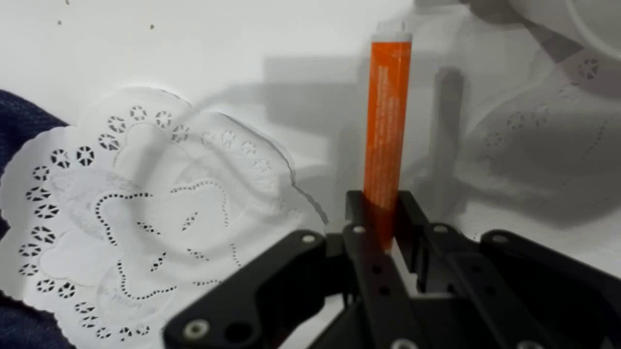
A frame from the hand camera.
> What's the range from the camera to the marker at (386, 131) (cm)? Reply in plain English.
Looking through the camera, the marker at (386, 131) is about 14.6 cm away.
> What's the range from the camera to the surface at (187, 70) (cm)? Reply in plain English.
Looking through the camera, the surface at (187, 70) is about 23.7 cm away.
> What's the range from the camera to the surface at (566, 265) (cm)? Reply in plain English.
Looking through the camera, the surface at (566, 265) is about 10.6 cm away.
> What's the range from the camera to the surface at (477, 166) (cm)? Reply in plain English.
Looking through the camera, the surface at (477, 166) is about 25.7 cm away.
> What's the range from the camera to the surface at (40, 132) (cm)? Reply in plain English.
Looking through the camera, the surface at (40, 132) is about 25.8 cm away.
> What's the range from the camera to the surface at (319, 137) (cm)? Reply in plain English.
Looking through the camera, the surface at (319, 137) is about 25.5 cm away.
